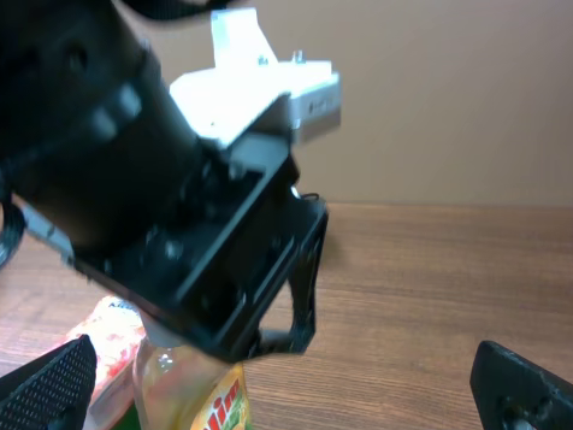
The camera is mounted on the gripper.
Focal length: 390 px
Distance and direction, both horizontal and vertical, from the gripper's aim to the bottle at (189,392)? Left by 43 mm, then down by 75 mm.
